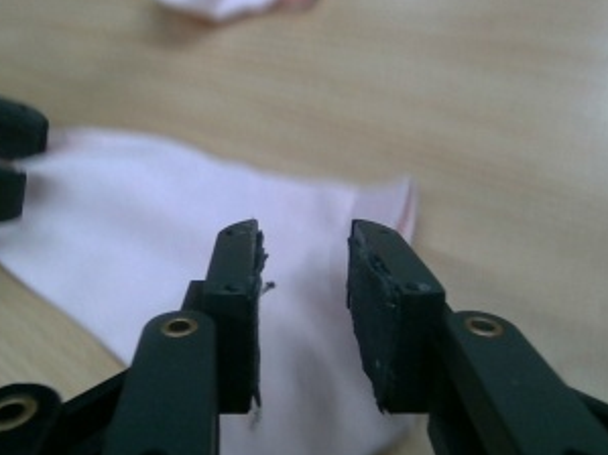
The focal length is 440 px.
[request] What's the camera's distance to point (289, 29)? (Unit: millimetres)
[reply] about 211 mm
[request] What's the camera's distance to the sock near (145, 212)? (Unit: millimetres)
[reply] about 153 mm
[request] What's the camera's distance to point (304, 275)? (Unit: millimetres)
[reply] about 119 mm
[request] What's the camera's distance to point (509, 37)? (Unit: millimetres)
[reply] about 179 mm
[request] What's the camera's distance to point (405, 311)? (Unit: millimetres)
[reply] about 74 mm
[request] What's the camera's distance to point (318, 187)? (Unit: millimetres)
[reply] about 151 mm
